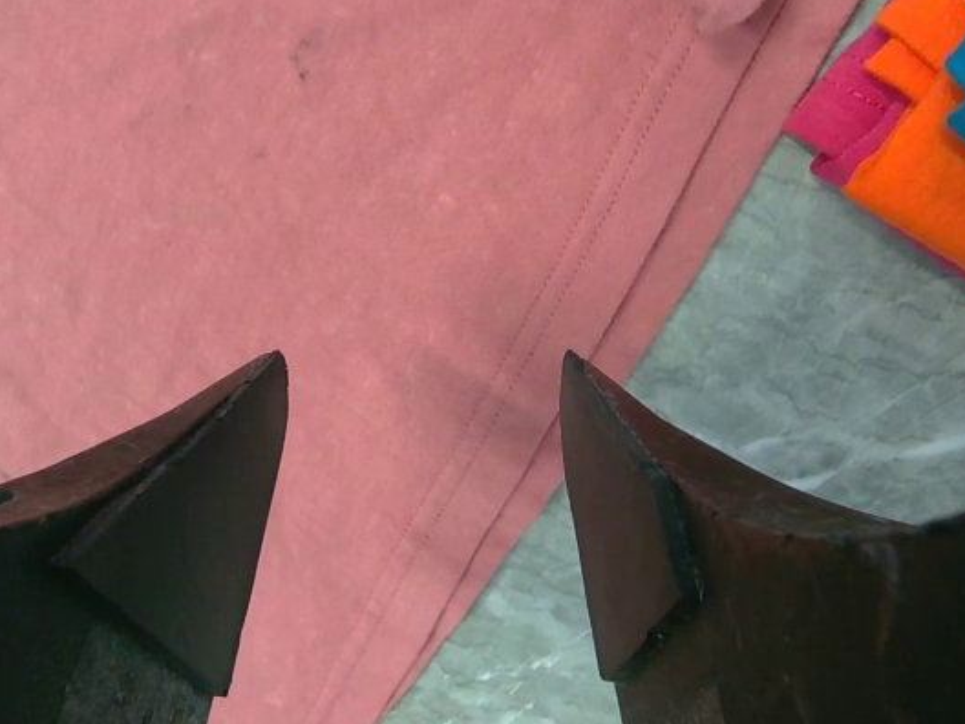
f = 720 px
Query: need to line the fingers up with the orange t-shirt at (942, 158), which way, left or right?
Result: Hmm, right.
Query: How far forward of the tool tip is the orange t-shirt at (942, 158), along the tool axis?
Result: About 25 millimetres, forward only.
